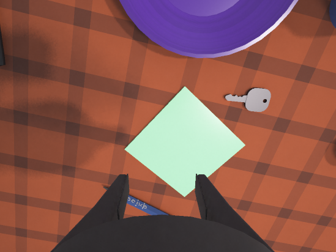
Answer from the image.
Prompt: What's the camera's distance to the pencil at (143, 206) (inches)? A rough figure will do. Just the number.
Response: 10

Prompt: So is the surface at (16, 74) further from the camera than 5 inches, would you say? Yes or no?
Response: Yes.

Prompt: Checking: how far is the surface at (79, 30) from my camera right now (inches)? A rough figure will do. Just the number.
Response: 8

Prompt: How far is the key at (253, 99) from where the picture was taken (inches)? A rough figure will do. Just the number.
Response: 9

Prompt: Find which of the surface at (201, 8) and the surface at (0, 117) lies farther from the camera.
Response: surface at (0, 117)

